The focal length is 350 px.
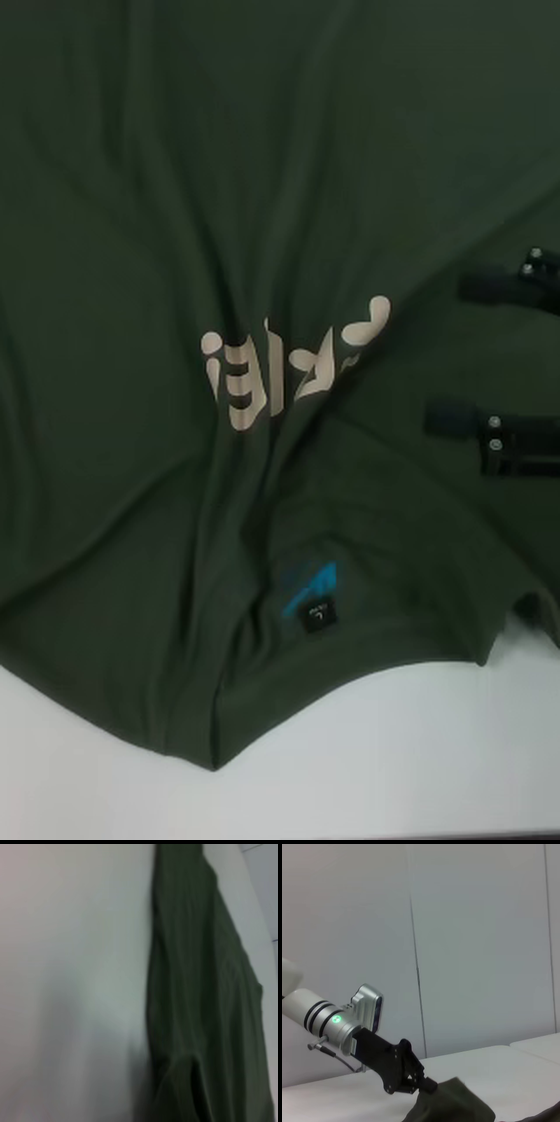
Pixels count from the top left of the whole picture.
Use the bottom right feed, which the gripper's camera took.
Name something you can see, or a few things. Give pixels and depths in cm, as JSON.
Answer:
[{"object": "shirt", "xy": [456, 1102], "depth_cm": 46.0}, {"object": "white panelled wall", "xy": [479, 948], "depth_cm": 97.0}]

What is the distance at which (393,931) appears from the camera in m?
0.90

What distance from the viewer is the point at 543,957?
102.2cm

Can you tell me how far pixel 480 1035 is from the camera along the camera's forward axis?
0.99 m

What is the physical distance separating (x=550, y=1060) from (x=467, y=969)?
325mm

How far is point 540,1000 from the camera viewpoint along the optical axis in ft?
3.38

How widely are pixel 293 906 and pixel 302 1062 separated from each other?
1.196ft

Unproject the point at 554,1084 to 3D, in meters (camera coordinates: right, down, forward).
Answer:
(0.241, 0.184, 0.635)

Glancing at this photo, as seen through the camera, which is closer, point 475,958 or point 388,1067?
point 388,1067

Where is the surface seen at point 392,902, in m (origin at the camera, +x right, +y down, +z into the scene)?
(-0.073, -0.206, 0.896)

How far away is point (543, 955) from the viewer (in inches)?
40.17

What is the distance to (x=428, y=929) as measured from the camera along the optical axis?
0.93 m

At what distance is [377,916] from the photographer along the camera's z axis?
889mm

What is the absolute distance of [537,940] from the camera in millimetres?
1012

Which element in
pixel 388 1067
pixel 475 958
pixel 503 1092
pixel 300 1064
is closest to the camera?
pixel 388 1067

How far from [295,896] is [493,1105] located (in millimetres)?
630

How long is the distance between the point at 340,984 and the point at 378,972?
0.325ft

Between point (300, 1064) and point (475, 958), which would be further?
point (475, 958)
